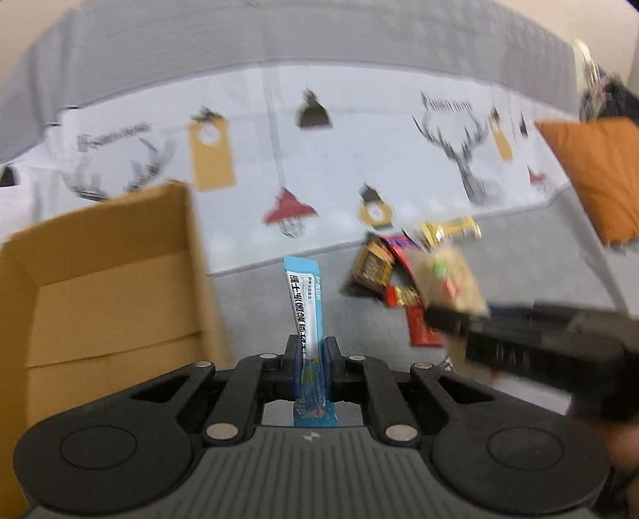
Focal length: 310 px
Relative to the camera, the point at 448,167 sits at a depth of 53 centimetres.
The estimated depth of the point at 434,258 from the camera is 24 centimetres.
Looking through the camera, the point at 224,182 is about 42 centimetres away.
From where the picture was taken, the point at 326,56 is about 44 centimetres away.
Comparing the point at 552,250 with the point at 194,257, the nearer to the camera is the point at 194,257.
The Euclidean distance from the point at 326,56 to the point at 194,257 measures 41 centimetres.
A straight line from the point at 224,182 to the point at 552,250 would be 60 centimetres long.
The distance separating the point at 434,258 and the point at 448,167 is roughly 37 centimetres.
